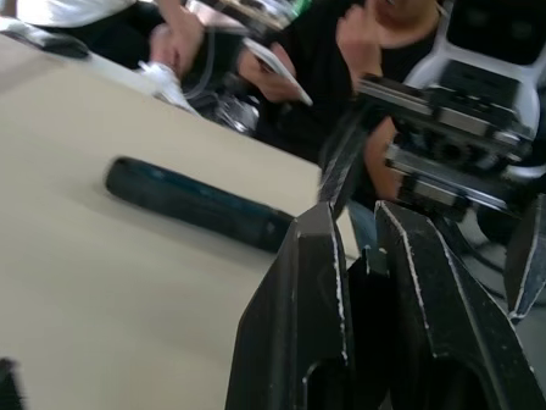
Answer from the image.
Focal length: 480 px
The camera sees the screwdriver at (198, 204) at a depth of 41 cm.
The camera sees the spot at pixel (446, 104) at a depth of 19 cm.
The camera sees the spot at pixel (460, 121) at a depth of 18 cm.
The camera sees the spot at pixel (305, 236) at a depth of 8 cm.
The camera sees the spot at pixel (341, 172) at a depth of 17 cm.
The camera sees the spot at pixel (417, 325) at a depth of 6 cm.
The spot at pixel (436, 177) has a depth from the camera of 21 cm.
Measured from the camera, the spot at pixel (429, 210) is 22 cm away.
